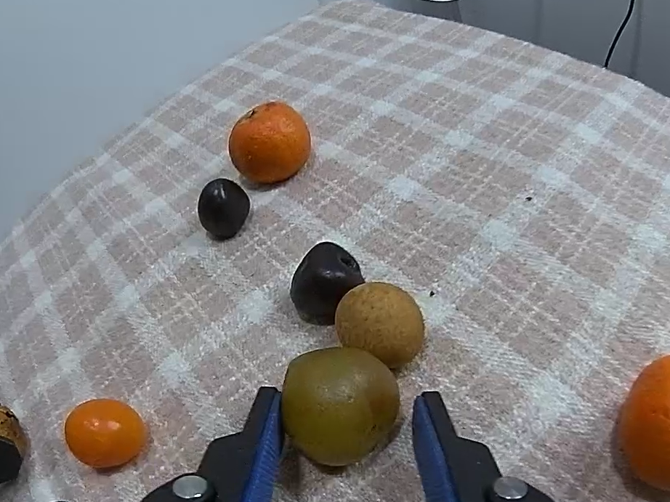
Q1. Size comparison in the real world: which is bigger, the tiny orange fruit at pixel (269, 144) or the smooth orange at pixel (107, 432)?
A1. The tiny orange fruit.

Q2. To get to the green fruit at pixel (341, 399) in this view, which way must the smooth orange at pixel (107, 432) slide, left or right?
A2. Right.

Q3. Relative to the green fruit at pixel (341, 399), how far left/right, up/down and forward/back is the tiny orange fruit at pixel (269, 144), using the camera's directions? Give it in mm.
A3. 32 mm left; 91 mm up; 79 mm forward.

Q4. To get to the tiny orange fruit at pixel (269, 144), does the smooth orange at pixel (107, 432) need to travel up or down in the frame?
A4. Up.

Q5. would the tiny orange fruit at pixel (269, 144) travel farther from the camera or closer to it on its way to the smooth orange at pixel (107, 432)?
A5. Closer.

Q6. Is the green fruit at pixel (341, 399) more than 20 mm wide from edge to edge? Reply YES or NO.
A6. YES.

